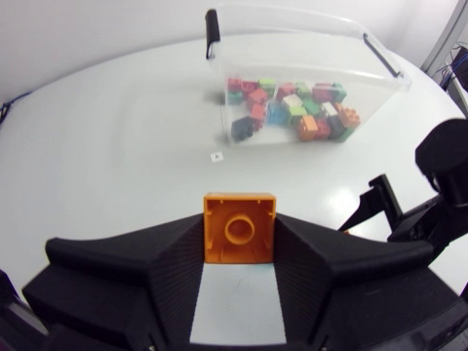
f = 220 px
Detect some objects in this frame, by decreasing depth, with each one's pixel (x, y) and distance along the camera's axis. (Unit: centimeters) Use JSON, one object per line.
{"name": "red toy block", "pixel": [324, 130], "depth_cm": 34.6}
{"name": "green toy block", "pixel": [295, 113], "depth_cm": 29.5}
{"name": "green toy block", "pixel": [311, 106], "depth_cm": 28.5}
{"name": "red toy block", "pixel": [257, 111], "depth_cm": 28.3}
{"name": "green toy block", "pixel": [339, 94], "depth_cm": 26.1}
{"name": "red toy block", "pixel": [258, 97], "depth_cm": 25.8}
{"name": "green toy block", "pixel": [233, 97], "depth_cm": 25.5}
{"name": "red toy block", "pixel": [322, 92], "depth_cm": 25.5}
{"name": "green toy block", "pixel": [302, 90], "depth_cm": 24.9}
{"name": "red toy block", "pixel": [285, 90], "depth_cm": 24.9}
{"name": "red toy block", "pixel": [248, 87], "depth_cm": 23.9}
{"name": "green toy block", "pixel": [268, 85], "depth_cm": 23.9}
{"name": "red toy block", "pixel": [234, 84], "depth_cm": 23.4}
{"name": "clear plastic bin", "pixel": [289, 75], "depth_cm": 20.7}

